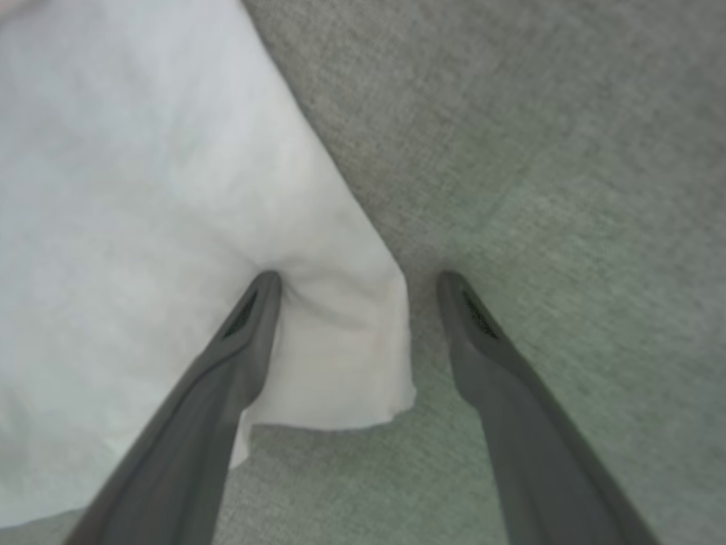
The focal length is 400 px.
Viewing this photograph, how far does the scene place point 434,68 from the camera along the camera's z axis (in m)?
0.092

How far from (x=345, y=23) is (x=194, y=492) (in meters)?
0.100

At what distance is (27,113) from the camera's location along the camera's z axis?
0.325ft

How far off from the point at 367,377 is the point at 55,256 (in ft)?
0.322

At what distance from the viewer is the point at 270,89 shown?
95 mm

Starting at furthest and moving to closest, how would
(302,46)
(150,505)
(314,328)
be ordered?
1. (314,328)
2. (302,46)
3. (150,505)

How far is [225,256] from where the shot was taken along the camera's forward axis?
0.111m

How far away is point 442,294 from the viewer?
0.331 ft

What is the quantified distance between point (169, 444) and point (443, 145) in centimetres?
8.5

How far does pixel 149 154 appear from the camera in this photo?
0.101m

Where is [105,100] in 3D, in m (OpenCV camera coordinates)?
(-0.066, -0.044, 0.097)

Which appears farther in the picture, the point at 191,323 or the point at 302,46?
the point at 191,323

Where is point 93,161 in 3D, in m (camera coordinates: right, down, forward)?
(-0.073, -0.030, 0.103)

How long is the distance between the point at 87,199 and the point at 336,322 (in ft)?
0.255

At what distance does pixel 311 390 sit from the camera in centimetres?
11.9

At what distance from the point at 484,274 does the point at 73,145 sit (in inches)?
4.53

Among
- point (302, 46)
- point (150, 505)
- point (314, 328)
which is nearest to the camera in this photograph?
point (150, 505)

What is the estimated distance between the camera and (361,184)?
0.103 metres

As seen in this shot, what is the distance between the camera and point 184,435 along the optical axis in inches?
2.56

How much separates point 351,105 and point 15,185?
3.82 inches

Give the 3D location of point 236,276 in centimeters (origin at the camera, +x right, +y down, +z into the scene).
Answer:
(-3.6, 0.1, 11.3)

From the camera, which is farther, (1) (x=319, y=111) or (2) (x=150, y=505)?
(1) (x=319, y=111)

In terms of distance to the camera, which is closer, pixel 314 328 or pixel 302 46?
pixel 302 46
